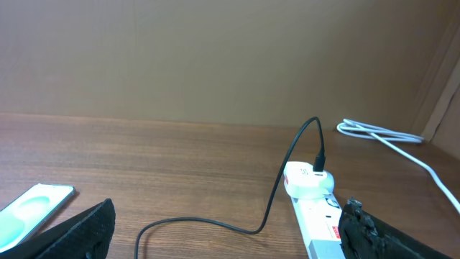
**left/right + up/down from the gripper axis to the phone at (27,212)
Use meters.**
0.27 to the left; 0.16 down

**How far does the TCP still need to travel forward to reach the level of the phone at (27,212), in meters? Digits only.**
0.16

